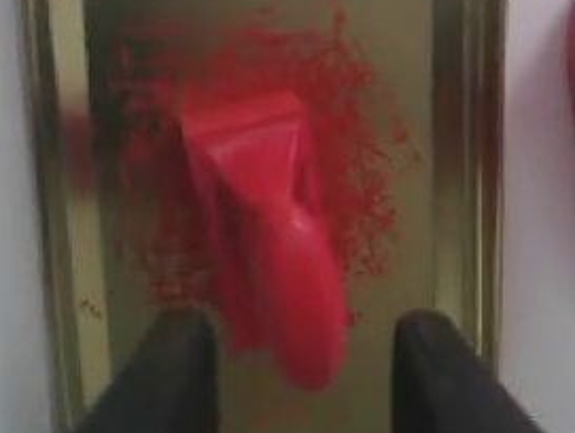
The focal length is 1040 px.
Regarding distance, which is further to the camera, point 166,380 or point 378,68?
point 378,68

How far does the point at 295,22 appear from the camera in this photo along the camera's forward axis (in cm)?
19.6

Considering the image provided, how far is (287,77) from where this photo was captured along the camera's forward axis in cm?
19.8

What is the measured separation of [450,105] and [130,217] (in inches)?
2.60

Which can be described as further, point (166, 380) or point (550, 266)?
point (550, 266)

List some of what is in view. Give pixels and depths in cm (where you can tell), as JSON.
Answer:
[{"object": "red stamp", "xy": [255, 221]}, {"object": "gold tin lid", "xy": [465, 15], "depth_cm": 20.1}]

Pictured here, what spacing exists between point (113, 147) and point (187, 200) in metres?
0.02

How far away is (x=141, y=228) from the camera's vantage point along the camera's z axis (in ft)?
0.65

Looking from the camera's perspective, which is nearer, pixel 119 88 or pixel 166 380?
pixel 166 380

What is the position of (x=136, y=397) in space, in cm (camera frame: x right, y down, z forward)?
(-1.5, 1.8, 10.8)

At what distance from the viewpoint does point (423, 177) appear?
0.676 feet

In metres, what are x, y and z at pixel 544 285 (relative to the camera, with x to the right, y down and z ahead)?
(0.053, 0.014, 0.216)

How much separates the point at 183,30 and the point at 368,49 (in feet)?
0.12

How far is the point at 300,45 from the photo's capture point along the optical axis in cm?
19.7

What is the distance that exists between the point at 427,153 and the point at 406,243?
1.8 centimetres

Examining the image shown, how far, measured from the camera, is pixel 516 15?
8.00 inches

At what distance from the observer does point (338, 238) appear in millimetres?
206

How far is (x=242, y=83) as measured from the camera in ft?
0.64
